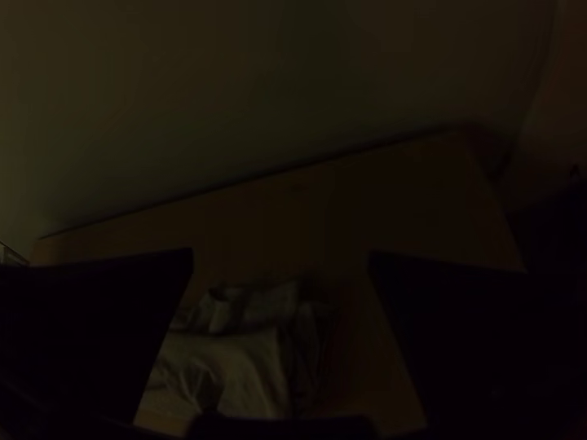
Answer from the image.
> What distance separates the spot at pixel x=412, y=118 from the camera?
443 millimeters
> From this vantage point, how far off is the cloth? If something is missing from the image, reply "not visible".
341 millimeters
